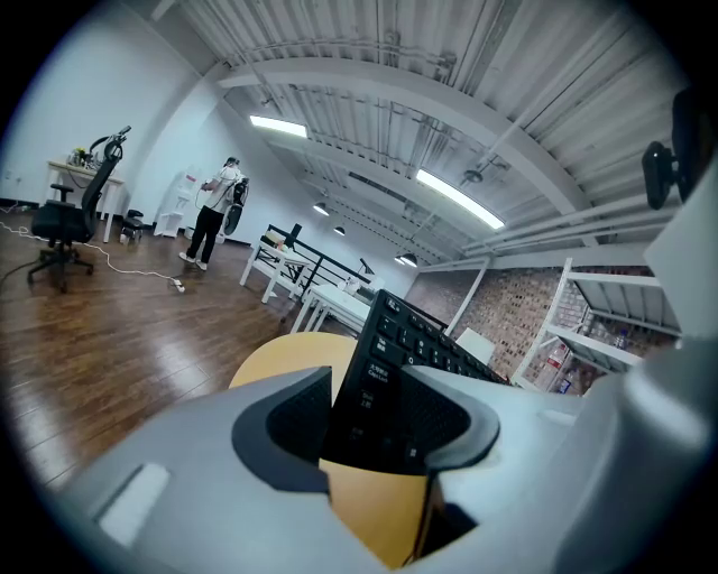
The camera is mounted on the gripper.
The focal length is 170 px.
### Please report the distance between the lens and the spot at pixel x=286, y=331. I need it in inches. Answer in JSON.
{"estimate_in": 76.5}

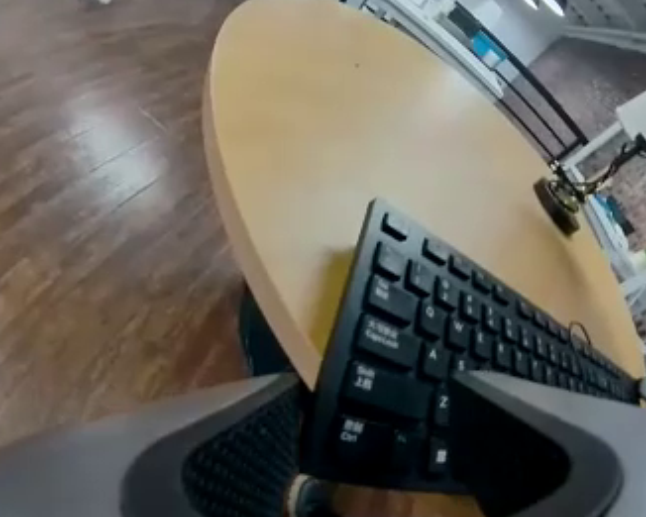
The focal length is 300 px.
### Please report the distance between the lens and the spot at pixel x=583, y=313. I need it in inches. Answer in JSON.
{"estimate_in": 12.6}

